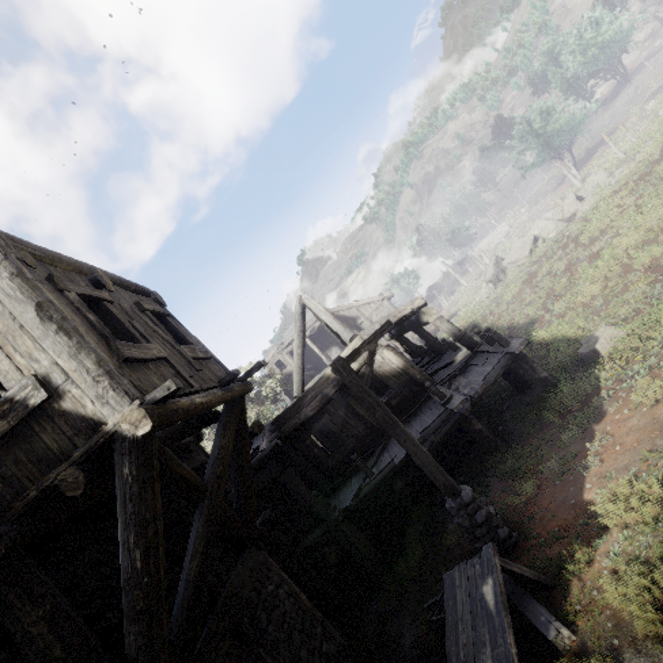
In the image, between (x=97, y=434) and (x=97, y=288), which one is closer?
(x=97, y=434)

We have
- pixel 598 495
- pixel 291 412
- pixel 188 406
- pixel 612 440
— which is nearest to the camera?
pixel 188 406

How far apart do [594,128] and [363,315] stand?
64614mm

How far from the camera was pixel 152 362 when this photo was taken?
6.00m

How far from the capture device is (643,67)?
251ft

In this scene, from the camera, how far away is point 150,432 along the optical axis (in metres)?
4.50

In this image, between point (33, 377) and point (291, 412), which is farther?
point (291, 412)

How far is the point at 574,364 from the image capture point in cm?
1307

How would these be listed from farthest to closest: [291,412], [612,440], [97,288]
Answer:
1. [291,412]
2. [612,440]
3. [97,288]

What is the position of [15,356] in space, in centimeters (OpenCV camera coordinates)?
(-350, 28, 455)

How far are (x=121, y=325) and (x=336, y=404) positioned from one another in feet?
31.7

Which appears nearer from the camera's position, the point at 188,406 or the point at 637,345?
the point at 188,406

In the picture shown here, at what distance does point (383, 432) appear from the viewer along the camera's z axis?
14664 mm

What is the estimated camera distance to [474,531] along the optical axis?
8514mm

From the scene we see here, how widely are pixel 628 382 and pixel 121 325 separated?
10.1 meters

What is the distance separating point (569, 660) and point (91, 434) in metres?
6.30

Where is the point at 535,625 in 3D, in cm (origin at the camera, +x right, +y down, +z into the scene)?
(275, 400, 608)

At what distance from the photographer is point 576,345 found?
13.6 metres

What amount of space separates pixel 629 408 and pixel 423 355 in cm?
1468

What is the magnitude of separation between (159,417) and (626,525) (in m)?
6.66

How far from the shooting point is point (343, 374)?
892 cm

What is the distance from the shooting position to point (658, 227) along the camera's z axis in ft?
51.2

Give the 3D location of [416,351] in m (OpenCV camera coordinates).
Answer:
(4.45, 1.08, 23.62)
